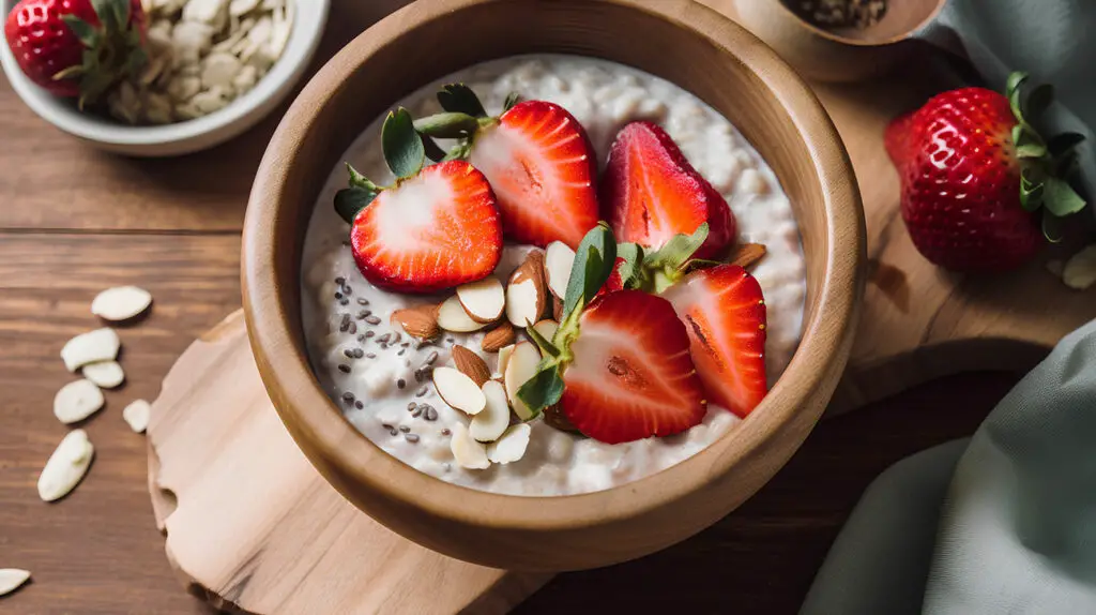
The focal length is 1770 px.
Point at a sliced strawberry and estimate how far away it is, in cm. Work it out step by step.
Location: (725, 333)
Endpoints: (710, 269), (745, 415)
Apparent size = sqrt((745 - 710)^2 + (415 - 269)^2) = 150 px
Real size ≈ 3.3 cm
Distance from the camera = focal length * real size / apparent size = 1770 * 3.3 / 150 = 38.9 cm
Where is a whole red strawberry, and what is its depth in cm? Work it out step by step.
Location: (980, 179)
Endpoints: (944, 93), (1018, 265)
Apparent size = sqrt((1018 - 944)^2 + (265 - 93)^2) = 187 px
Real size ≈ 4.5 cm
Distance from the camera = focal length * real size / apparent size = 1770 * 4.5 / 187 = 42.6 cm
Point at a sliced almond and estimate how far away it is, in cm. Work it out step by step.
Location: (520, 375)
Endpoints: (517, 417), (523, 342)
Apparent size = sqrt((523 - 517)^2 + (417 - 342)^2) = 75 px
Real size ≈ 1.6 cm
Distance from the camera = focal length * real size / apparent size = 1770 * 1.6 / 75 = 37.8 cm
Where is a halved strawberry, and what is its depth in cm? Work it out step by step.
Location: (632, 371)
Endpoints: (622, 290), (639, 438)
Apparent size = sqrt((639 - 622)^2 + (438 - 290)^2) = 149 px
Real size ≈ 3.2 cm
Distance from the camera = focal length * real size / apparent size = 1770 * 3.2 / 149 = 38.0 cm
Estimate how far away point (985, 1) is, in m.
0.45
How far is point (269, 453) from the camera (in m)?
0.43
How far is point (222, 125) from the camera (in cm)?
45.5
